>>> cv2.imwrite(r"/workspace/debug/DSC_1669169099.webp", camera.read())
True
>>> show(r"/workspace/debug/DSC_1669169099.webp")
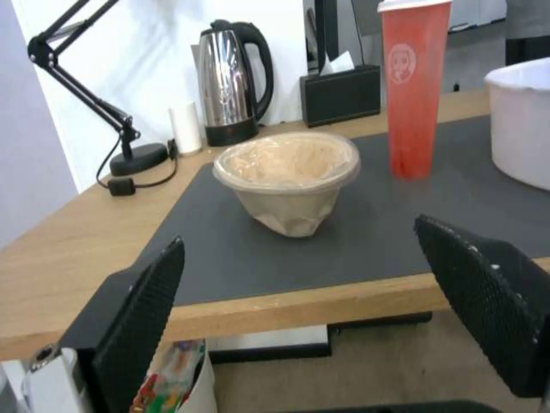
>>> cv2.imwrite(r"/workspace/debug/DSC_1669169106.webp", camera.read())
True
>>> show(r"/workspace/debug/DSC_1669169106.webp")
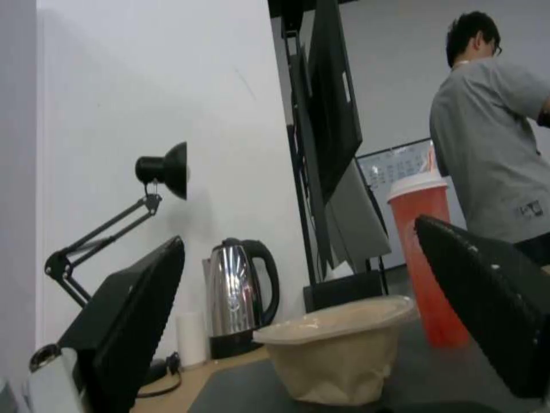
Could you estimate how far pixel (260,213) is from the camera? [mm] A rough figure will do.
921
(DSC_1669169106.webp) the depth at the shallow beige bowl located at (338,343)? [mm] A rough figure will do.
264
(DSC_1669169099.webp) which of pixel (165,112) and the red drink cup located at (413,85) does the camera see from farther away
pixel (165,112)
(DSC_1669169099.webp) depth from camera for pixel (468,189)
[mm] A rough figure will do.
377
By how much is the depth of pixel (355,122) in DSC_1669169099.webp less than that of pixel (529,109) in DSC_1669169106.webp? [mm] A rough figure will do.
398
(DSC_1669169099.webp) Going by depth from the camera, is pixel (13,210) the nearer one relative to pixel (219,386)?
Yes
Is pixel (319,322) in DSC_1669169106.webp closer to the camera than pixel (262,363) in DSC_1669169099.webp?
Yes
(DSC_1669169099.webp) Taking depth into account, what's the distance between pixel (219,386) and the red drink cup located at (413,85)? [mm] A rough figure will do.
1128
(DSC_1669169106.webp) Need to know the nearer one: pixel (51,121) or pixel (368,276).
pixel (368,276)
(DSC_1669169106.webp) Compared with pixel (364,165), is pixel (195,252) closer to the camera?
Yes
